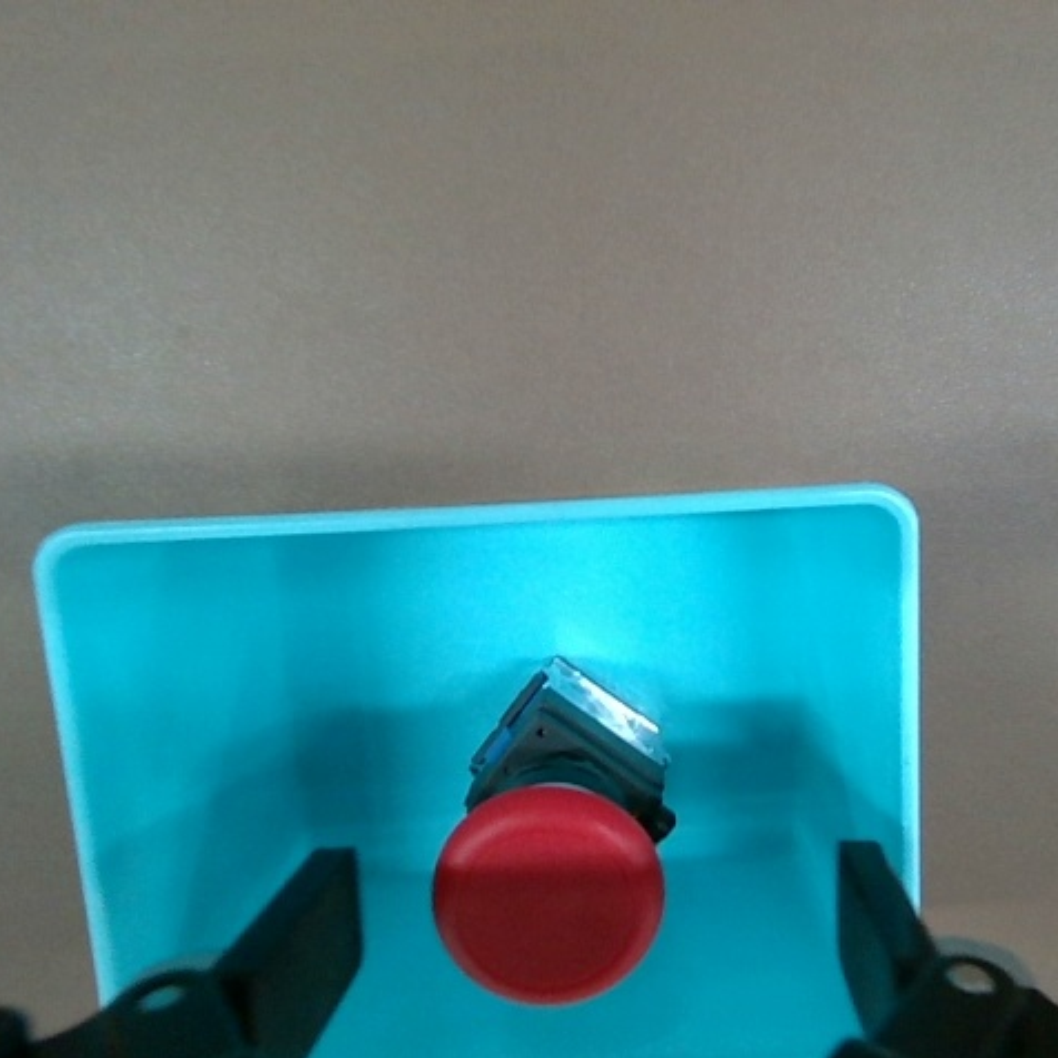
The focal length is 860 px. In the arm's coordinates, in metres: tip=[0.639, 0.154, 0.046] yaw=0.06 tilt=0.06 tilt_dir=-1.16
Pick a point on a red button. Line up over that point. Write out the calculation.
Red button: at (547, 887)
Going straight down, the gripper lands at: (601, 868)
Offset right in the picture ≈ -0.007 m
Offset up in the picture ≈ 0.009 m (as if seen from straight overhead; perspective puts the point's pixel below the landing spot)
Picture right, in the arm's axes = (cos(yaw), sin(yaw)) = (cos(0.06), sin(0.06)) = (0.998, 0.060)
Picture up, in the arm's axes = (-sin(yaw), cos(yaw)) = (-0.060, 0.998)
Move = offset right × picture right + offset up × picture up = -0.007 × (0.998, 0.060) + 0.009 × (-0.060, 0.998) = (-0.008, 0.009) m
New position = tip + move = (0.639, 0.154) + (-0.008, 0.009) = (0.631, 0.163) m
Distance to move = √((-0.008)² + 0.009²) = 0.012 m
Already lined up (within 0.02 m)? 0.012 < 0.02, so yes
